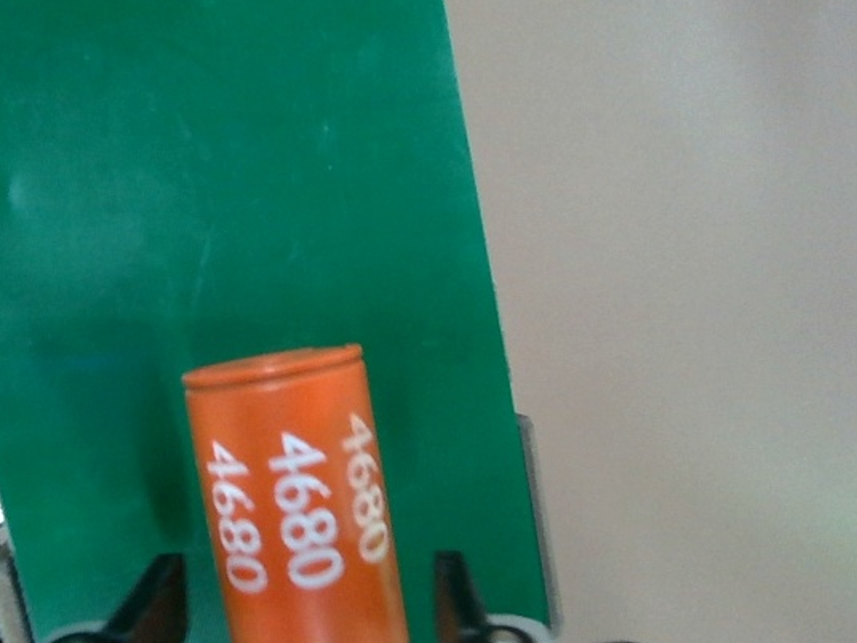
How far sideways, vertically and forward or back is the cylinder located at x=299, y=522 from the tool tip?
0.1 centimetres to the left, 2.6 centimetres up and 2.6 centimetres back
